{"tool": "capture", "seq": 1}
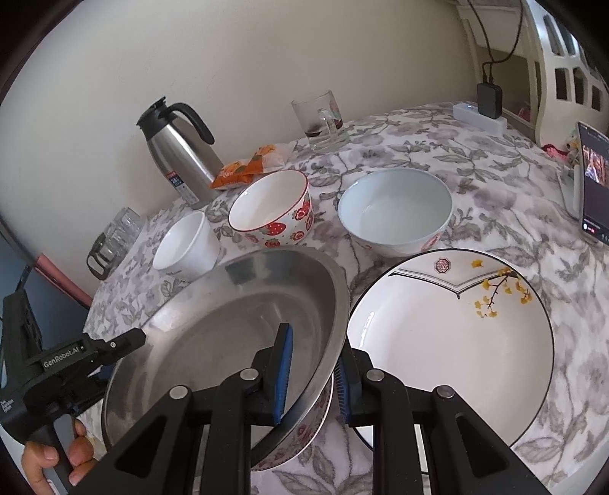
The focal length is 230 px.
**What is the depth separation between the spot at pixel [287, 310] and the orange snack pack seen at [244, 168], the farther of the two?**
Relative to the spot at pixel [287, 310], the orange snack pack seen at [244, 168] is further back by 11.1 inches.

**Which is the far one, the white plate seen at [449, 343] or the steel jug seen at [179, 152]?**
Of the white plate seen at [449, 343] and the steel jug seen at [179, 152], the one farther from the camera is the steel jug.

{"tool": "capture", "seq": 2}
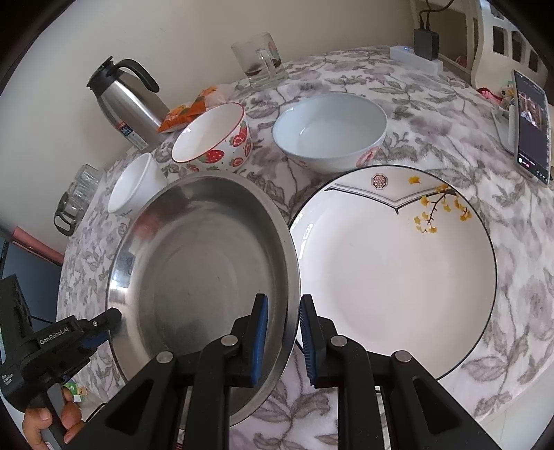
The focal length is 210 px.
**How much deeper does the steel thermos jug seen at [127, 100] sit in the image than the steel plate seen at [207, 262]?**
The extra depth of the steel thermos jug seen at [127, 100] over the steel plate seen at [207, 262] is 4.5 inches.

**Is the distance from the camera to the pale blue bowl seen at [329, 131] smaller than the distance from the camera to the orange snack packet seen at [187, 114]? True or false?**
True.

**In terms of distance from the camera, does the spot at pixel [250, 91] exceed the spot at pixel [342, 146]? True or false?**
True.

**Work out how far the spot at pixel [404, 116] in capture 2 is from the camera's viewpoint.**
The range from the camera to the spot at pixel [404, 116] in capture 2 is 8.3 inches.

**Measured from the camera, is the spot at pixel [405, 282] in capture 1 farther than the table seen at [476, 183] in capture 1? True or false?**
False.

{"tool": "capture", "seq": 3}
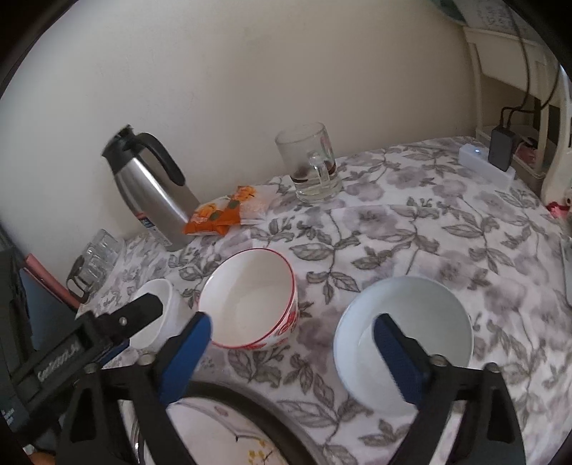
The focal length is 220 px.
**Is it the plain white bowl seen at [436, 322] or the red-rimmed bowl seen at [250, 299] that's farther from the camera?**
Comparing the red-rimmed bowl seen at [250, 299] and the plain white bowl seen at [436, 322], the more distant object is the red-rimmed bowl.

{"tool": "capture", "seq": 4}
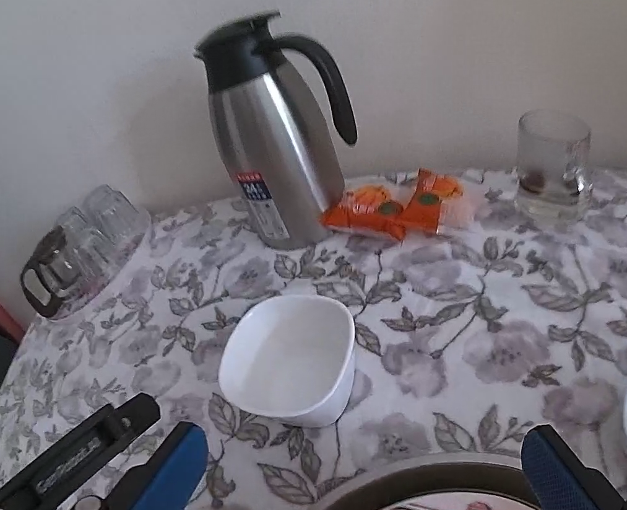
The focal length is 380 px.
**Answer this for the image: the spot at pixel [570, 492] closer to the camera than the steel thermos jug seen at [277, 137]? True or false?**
True.

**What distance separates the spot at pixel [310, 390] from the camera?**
In this image, the depth of the spot at pixel [310, 390] is roughly 12.6 inches.

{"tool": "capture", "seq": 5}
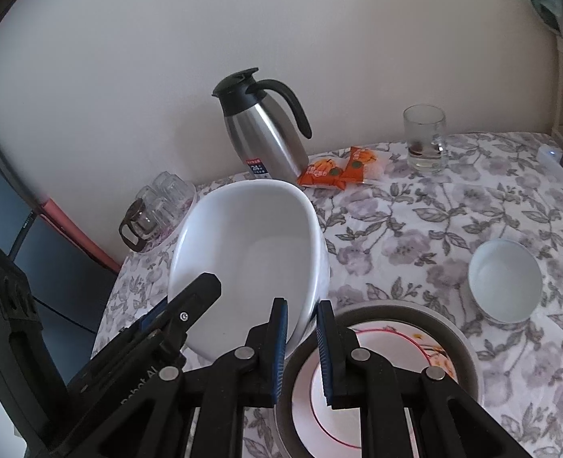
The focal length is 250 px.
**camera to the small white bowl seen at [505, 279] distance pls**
The camera depth at the small white bowl seen at [505, 279] is 8.7 inches.

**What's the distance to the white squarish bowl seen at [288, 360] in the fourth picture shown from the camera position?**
The white squarish bowl seen at [288, 360] in the fourth picture shown sits 13.8 inches from the camera.

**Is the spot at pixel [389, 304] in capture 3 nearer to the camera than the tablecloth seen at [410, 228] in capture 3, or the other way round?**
Looking at the tablecloth seen at [410, 228] in capture 3 and the spot at pixel [389, 304] in capture 3, the camera sits closer to the spot at pixel [389, 304] in capture 3.

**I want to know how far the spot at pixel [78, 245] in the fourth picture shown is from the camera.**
From where the picture was taken, the spot at pixel [78, 245] in the fourth picture shown is about 20.5 inches away.

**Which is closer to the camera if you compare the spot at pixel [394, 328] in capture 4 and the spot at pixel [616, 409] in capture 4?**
Looking at the spot at pixel [394, 328] in capture 4 and the spot at pixel [616, 409] in capture 4, what sits nearer the lens is the spot at pixel [616, 409] in capture 4.

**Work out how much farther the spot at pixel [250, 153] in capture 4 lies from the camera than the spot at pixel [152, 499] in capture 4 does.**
The spot at pixel [250, 153] in capture 4 sits deeper in the scene than the spot at pixel [152, 499] in capture 4, by 12.8 inches.

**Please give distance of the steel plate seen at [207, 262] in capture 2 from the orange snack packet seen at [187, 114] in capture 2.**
Taking depth into account, the steel plate seen at [207, 262] in capture 2 and the orange snack packet seen at [187, 114] in capture 2 are 14.3 inches apart.

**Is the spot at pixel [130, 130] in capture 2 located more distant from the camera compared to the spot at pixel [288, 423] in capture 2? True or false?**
True.

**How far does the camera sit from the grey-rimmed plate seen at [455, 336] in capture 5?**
The camera is separated from the grey-rimmed plate seen at [455, 336] in capture 5 by 7.5 inches.

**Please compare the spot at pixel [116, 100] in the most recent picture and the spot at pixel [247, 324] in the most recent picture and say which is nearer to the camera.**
Comparing how far the spot at pixel [116, 100] in the most recent picture and the spot at pixel [247, 324] in the most recent picture are from the camera, the nearer is the spot at pixel [247, 324] in the most recent picture.

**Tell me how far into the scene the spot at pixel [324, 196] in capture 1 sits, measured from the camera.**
By my estimate, the spot at pixel [324, 196] in capture 1 is 13.1 inches from the camera.

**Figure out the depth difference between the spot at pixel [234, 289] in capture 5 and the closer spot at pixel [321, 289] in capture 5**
The camera's distance to the spot at pixel [234, 289] in capture 5 is greater than its distance to the spot at pixel [321, 289] in capture 5 by 2.8 inches.

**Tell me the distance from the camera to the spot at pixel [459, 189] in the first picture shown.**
Looking through the camera, the spot at pixel [459, 189] in the first picture shown is about 9.6 inches away.

